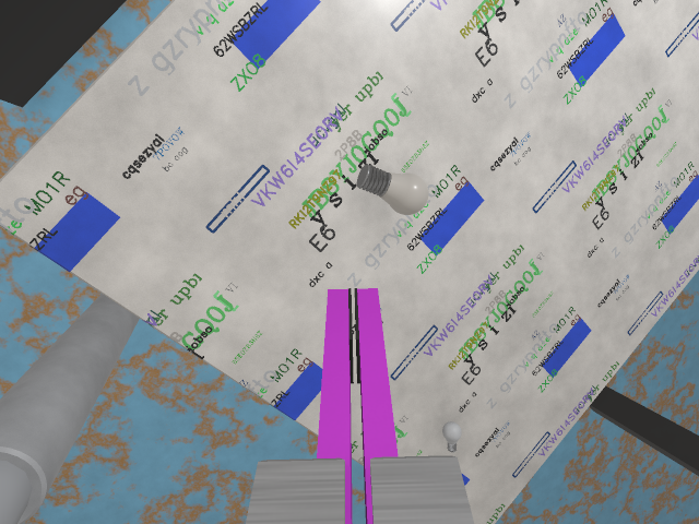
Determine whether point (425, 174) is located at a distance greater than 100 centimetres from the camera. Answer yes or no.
no
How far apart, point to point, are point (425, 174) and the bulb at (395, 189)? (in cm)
Just about 6.5 centimetres.
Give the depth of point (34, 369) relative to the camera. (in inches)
Depth: 19.3 inches.
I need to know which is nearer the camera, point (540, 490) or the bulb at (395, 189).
The bulb at (395, 189).
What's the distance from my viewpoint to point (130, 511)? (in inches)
Around 43.7 inches.
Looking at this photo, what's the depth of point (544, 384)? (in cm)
Around 56.7 centimetres.
